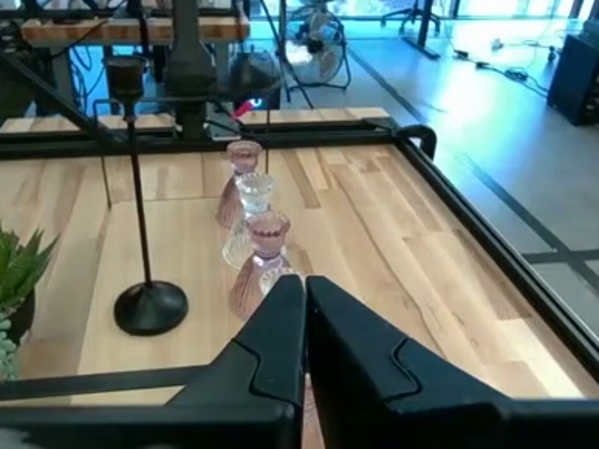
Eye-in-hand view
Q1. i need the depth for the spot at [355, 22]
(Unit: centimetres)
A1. 474.4 centimetres or so.

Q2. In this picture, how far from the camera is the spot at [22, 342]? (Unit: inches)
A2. Depth: 18.9 inches.

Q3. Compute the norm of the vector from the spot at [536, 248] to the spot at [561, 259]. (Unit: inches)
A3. Straight line: 4.0 inches.

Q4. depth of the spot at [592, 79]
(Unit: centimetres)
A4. Maybe 320.6 centimetres.

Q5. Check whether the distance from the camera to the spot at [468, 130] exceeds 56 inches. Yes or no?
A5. Yes

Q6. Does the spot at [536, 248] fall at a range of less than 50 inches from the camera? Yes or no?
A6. No

